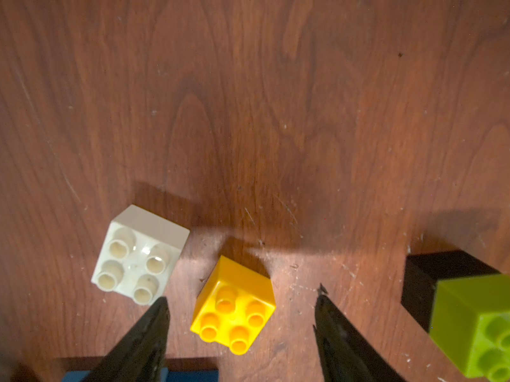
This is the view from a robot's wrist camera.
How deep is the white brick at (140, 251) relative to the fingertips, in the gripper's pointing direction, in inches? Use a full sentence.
To be level with the white brick at (140, 251), the gripper must still advance 0.4 in.
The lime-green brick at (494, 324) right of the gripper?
yes
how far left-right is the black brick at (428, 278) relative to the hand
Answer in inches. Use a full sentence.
I need to move sideways to line up with the black brick at (428, 278), and the move is 3.5 in to the right.
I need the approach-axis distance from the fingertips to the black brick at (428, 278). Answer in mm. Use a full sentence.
The along-axis distance from the fingertips to the black brick at (428, 278) works out to 15 mm.
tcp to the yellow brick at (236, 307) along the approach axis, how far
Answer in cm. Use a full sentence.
To be level with the yellow brick at (236, 307), the gripper must still advance 0.6 cm.
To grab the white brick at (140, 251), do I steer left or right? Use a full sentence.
To reach the white brick at (140, 251), the hand has to go left.
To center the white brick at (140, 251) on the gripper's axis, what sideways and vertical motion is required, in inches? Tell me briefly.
Shift 1.9 in to the left and 0.9 in up.
